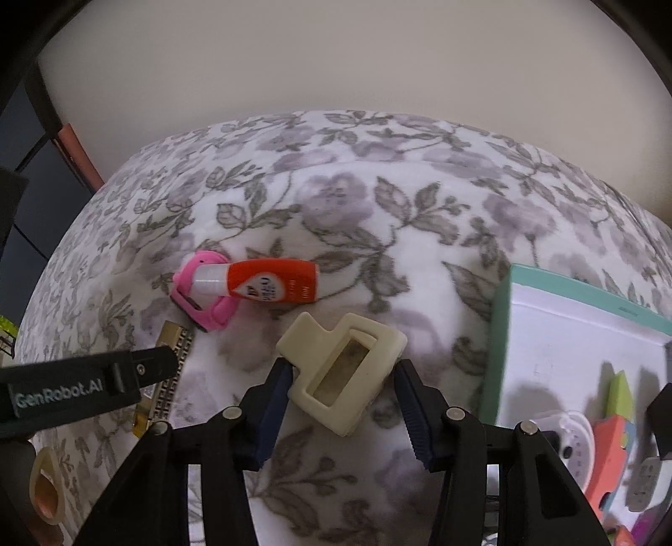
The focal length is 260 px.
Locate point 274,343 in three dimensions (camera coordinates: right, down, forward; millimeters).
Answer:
(-39, 28, 147)

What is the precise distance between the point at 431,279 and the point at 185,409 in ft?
0.579

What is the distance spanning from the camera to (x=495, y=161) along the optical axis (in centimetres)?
20.5

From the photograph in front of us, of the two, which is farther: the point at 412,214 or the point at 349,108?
the point at 349,108

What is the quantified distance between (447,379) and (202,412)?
5.64 inches

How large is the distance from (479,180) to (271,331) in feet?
0.691

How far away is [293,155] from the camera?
9.76 inches

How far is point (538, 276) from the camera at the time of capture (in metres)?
0.112

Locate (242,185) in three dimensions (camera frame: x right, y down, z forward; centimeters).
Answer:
(-10.0, -11.3, 23.3)

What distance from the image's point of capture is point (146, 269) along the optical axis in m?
0.202

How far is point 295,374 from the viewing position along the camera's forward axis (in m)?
0.122

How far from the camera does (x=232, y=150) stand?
290 millimetres

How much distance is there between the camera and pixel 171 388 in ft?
0.441

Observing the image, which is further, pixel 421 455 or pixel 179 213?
pixel 179 213

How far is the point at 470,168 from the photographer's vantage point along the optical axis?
0.658ft

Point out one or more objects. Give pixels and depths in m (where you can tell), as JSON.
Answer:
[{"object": "cream hair clip", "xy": [345, 370], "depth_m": 0.112}, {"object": "white watch", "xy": [566, 440]}, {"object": "teal-rimmed white box", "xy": [504, 336], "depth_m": 0.102}]

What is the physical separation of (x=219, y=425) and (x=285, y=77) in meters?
0.446

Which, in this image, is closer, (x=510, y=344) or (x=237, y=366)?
(x=510, y=344)
